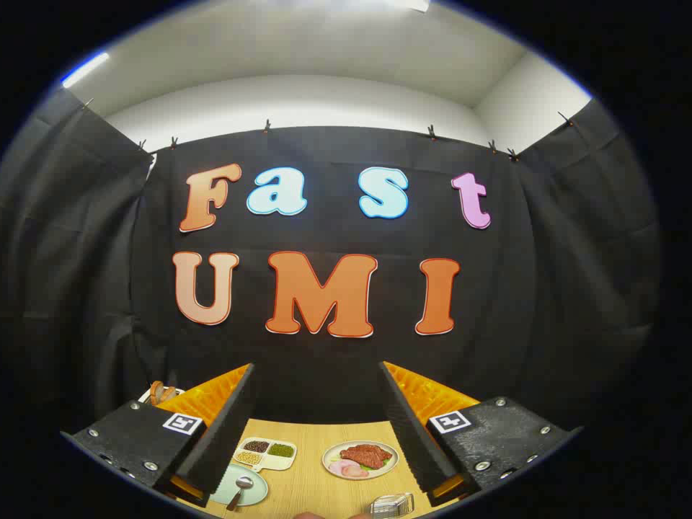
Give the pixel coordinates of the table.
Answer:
(314, 479)

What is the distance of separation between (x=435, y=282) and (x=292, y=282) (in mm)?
481

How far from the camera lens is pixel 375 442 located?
475mm

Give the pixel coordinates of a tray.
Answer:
(267,454)

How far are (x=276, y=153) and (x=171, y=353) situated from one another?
1060mm

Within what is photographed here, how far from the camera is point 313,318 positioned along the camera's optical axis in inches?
29.16

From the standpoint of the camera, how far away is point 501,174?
86.3 cm

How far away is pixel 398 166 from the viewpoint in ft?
2.75

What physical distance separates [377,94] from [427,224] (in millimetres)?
1003

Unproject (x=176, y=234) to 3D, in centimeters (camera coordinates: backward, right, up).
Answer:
(-76.4, -66.7, 12.3)

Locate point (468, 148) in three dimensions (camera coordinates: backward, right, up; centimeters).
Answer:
(-88.4, 59.1, 59.4)

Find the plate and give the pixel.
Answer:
(256, 489)

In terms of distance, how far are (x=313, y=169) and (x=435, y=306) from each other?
28.17 inches

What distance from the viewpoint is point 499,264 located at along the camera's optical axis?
30.94 inches

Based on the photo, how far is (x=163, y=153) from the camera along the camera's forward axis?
0.81m

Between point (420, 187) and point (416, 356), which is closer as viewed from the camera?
point (416, 356)

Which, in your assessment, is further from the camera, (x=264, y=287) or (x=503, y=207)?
(x=503, y=207)

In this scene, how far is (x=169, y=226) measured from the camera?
0.77m

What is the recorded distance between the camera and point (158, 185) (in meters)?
0.78

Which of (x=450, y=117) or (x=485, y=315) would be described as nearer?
(x=485, y=315)

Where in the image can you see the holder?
(391, 504)
